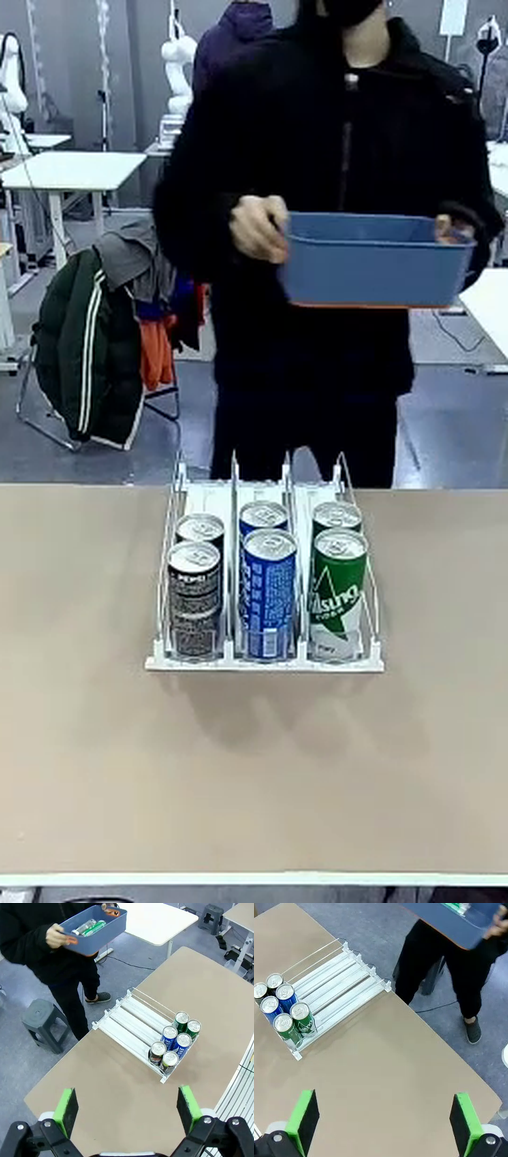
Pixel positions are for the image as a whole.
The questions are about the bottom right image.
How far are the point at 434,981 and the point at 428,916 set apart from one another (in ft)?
3.674

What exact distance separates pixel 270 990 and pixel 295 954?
238mm

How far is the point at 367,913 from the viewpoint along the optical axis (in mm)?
2182

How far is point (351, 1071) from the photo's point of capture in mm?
709

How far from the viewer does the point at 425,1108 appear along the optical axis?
67.9 centimetres

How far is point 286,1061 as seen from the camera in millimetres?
706

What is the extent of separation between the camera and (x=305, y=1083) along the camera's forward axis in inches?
26.98

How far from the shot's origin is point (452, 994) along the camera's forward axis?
6.229ft

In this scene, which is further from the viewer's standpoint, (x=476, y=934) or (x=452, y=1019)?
(x=452, y=1019)

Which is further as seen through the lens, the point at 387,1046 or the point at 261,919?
the point at 261,919

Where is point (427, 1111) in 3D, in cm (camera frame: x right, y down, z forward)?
(13.0, 23.1, 67.6)

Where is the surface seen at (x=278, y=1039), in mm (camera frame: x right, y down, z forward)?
(-316, 30, 730)

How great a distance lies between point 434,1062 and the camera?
73.5 centimetres

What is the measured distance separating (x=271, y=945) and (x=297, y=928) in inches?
5.13

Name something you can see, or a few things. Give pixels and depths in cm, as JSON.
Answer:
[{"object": "dispenser", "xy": [318, 990], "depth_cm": 80.2}]

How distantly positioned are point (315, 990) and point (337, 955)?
0.162m

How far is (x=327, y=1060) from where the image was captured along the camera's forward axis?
71.7cm
